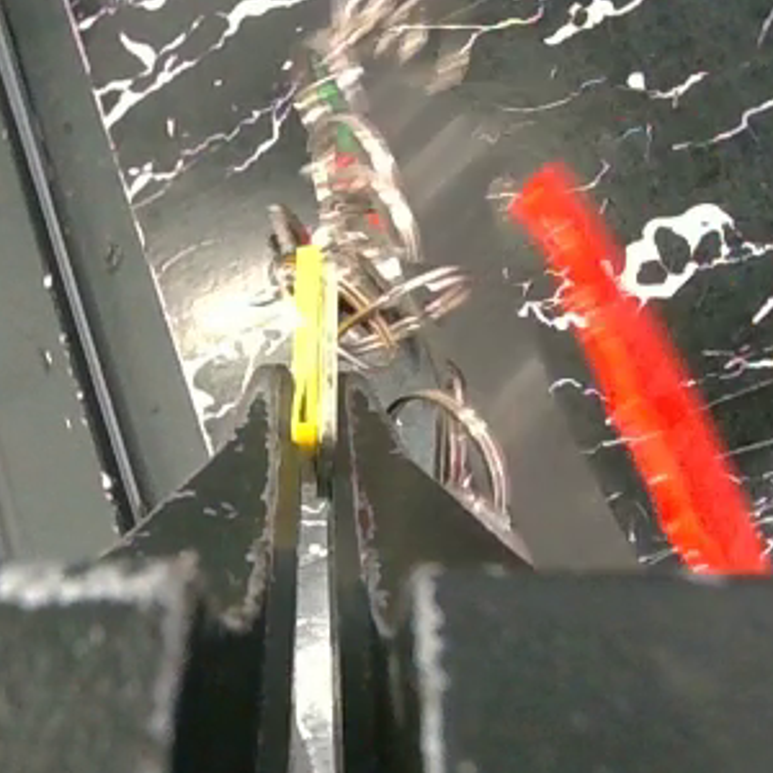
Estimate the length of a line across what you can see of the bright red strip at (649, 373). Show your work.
Actual size ≈ 2.7 cm
Edges: (604, 395), (679, 359)
Apparent size = √((679 − 604)² + (395 − 359)²) = 83 px
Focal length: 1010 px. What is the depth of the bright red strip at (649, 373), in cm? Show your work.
Distance = focal length × actual size / apparent size = 1010 × 2.7 / 83 = 32.9 cm
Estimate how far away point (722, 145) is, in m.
0.345
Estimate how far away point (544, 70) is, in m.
0.369
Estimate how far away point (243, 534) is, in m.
0.089
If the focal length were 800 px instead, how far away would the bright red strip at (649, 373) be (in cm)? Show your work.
Distance = focal length × actual size / apparent size = 800 × 2.7 / 83 = 26.0 cm
